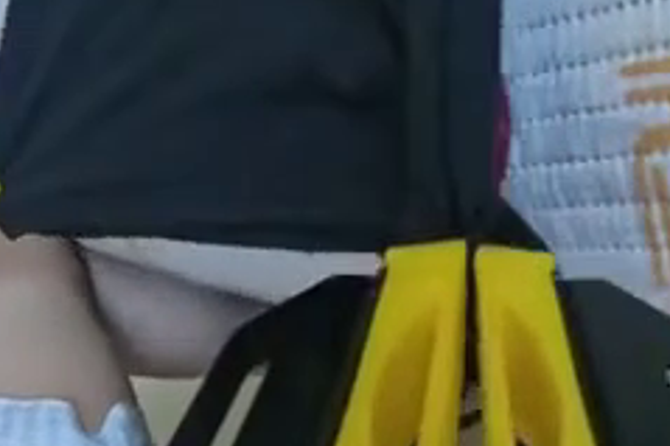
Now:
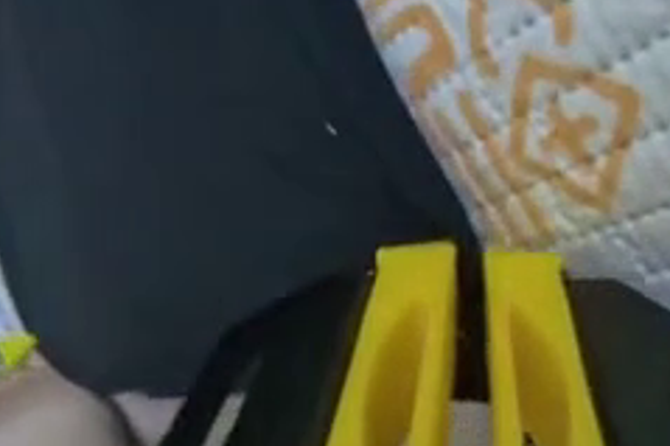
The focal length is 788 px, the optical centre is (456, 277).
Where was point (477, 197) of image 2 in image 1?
[658, 240]
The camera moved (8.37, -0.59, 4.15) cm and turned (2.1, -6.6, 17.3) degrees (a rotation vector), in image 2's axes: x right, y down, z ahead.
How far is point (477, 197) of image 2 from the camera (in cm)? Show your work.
Same point in image 1: (658, 240)
Lens distortion: small
Without the rotation = (658, 240) rotated by (-2.1, 6.6, -17.3) degrees = (739, 193)
Parallax in x = 739 - 477 = 262 px
Pixels from centre = 739 - 456 = 283 px
Depth = (focal length × move right - pixels from centre × move ahead) / parallax = (788 × 8.37 - 283 × 4.15) / 262 = (6595.56 - 1174.45) / 262 = 5421.11 / 262 = 20.7 cm
